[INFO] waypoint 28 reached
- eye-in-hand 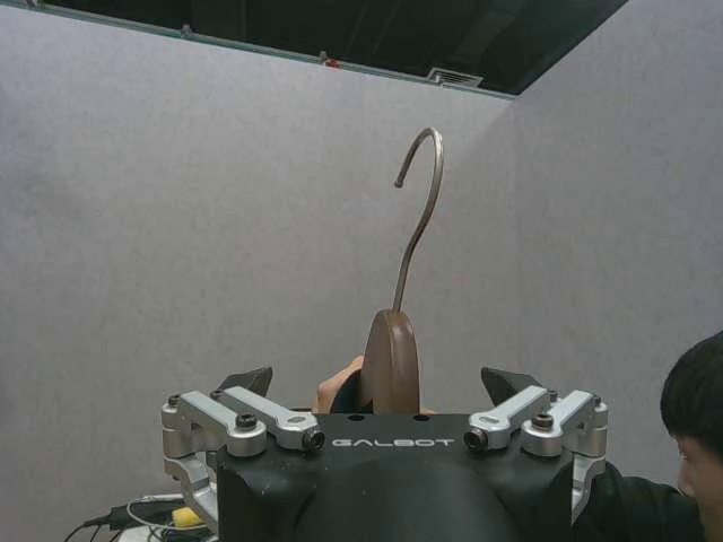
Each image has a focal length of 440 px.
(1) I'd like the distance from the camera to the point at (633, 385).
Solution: About 4 feet.
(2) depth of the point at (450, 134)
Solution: 5 feet from the camera.
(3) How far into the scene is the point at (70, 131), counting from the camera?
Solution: Depth: 4 feet.
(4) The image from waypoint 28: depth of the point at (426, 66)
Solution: I'd estimate 14 feet.
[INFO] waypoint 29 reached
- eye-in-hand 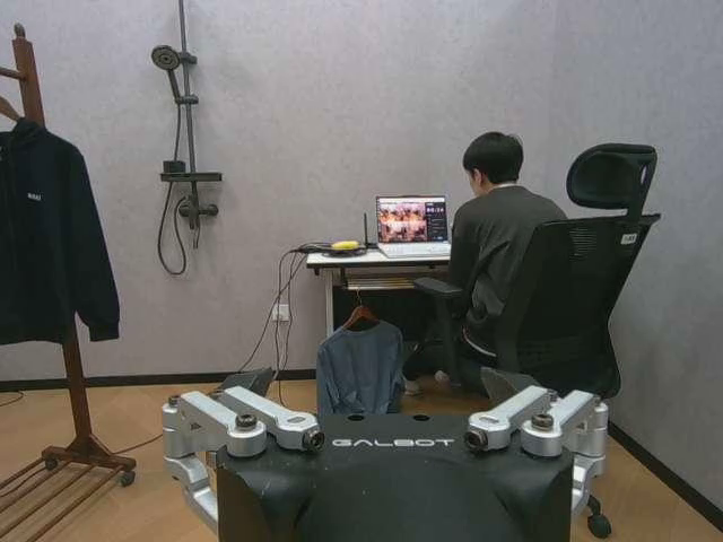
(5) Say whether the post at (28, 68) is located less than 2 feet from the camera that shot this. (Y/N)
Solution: N
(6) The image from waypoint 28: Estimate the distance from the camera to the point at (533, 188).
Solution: Around 5 feet.
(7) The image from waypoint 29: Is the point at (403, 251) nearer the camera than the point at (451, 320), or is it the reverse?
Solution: The nearer one is the point at (451, 320).
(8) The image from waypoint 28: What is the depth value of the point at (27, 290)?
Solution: It's 4 feet away.
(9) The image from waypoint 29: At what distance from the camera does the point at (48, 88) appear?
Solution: Around 7 feet.
